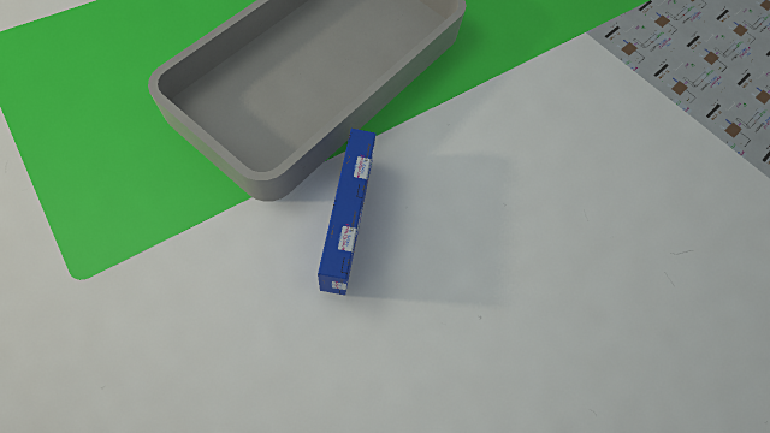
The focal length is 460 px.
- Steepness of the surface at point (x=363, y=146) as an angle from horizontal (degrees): 0
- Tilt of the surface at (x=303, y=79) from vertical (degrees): 90
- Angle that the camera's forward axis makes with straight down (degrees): 24
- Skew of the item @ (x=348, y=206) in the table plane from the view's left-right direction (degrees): 81
